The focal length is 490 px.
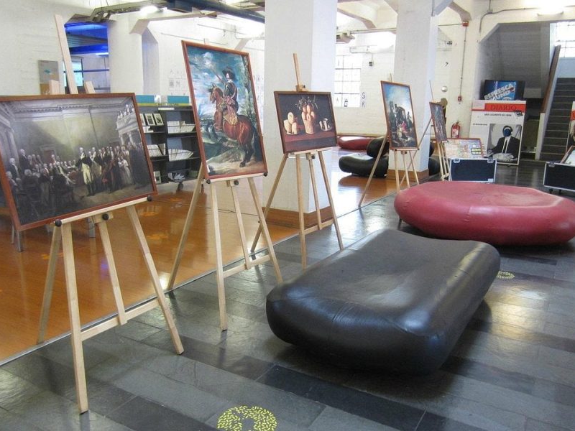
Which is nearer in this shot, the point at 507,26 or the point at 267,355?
the point at 267,355

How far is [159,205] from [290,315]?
4.02 m

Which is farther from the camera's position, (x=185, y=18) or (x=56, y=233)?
(x=185, y=18)

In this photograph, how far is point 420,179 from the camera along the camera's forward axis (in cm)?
828

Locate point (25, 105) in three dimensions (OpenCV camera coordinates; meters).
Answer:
(-1.09, -0.45, 1.99)

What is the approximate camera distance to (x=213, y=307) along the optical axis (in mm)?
3080

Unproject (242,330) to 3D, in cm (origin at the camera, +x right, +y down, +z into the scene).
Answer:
(-26, 66, 277)

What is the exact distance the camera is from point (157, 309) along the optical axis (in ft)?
10.0

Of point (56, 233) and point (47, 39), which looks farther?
point (47, 39)

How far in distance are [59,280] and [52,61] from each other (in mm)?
7695

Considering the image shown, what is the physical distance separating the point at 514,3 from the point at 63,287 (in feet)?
38.3

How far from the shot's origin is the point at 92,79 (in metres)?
16.8

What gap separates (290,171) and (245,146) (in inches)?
70.6

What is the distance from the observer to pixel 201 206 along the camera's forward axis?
5.97 metres

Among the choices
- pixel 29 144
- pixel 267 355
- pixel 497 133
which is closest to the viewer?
pixel 29 144

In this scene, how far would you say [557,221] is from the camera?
428 cm

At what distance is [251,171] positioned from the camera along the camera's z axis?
3.21 metres

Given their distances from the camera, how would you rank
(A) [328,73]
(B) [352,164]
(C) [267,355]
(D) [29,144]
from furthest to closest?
(B) [352,164], (A) [328,73], (C) [267,355], (D) [29,144]

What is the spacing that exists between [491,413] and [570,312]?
55.9 inches

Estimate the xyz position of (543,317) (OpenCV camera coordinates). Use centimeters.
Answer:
(158, 63, 303)

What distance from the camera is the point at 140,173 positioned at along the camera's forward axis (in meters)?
2.48

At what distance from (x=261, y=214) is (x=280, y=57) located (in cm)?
222

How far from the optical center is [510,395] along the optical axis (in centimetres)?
219
